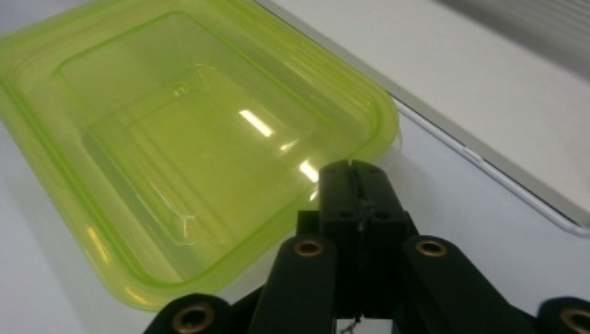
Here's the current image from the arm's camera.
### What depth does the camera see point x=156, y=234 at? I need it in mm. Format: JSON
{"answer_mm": 149}

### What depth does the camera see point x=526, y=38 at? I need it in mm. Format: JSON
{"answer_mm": 204}

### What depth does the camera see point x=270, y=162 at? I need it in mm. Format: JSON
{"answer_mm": 167}

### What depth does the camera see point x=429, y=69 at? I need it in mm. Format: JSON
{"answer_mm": 192}

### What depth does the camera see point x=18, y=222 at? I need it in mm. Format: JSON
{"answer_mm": 167}

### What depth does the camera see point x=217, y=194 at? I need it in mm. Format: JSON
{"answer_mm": 163}

